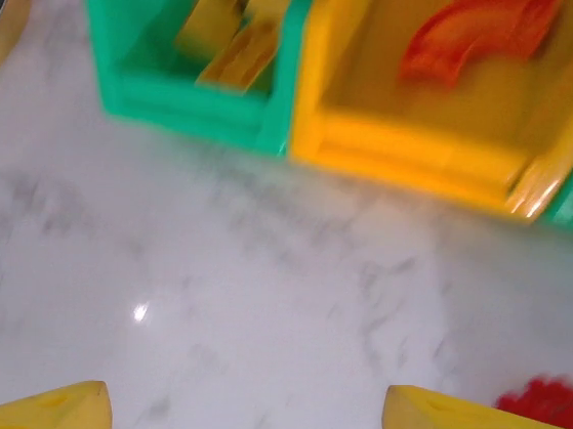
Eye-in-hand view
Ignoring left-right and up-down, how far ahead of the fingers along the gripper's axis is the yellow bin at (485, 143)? 111 millimetres.
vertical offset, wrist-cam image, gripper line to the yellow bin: Up 40 millimetres.
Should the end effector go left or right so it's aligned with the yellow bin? Right.
